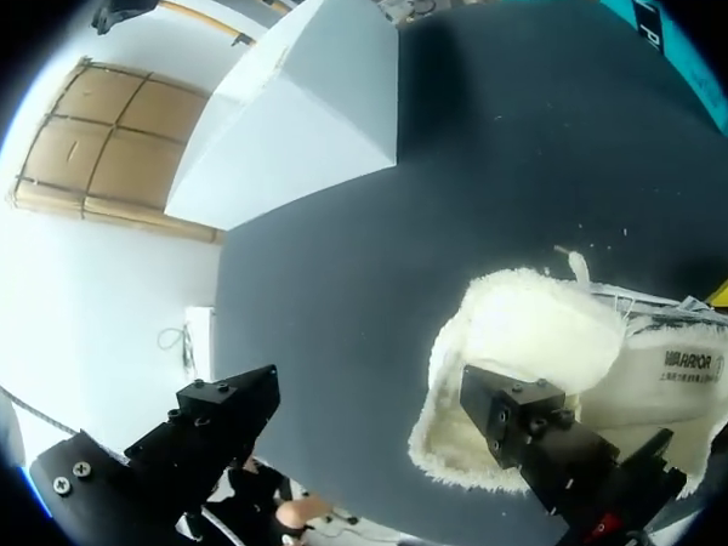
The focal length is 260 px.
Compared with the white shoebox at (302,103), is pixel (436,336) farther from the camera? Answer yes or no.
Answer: Yes.
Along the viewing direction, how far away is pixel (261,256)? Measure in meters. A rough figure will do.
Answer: 0.34 meters.
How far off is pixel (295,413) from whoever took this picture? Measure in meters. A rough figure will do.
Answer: 0.26 meters.
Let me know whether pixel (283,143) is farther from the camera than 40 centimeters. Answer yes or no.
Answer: No.
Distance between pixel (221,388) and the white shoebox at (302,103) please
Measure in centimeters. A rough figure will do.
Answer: 17 centimeters.
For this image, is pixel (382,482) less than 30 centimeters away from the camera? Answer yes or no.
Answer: Yes.
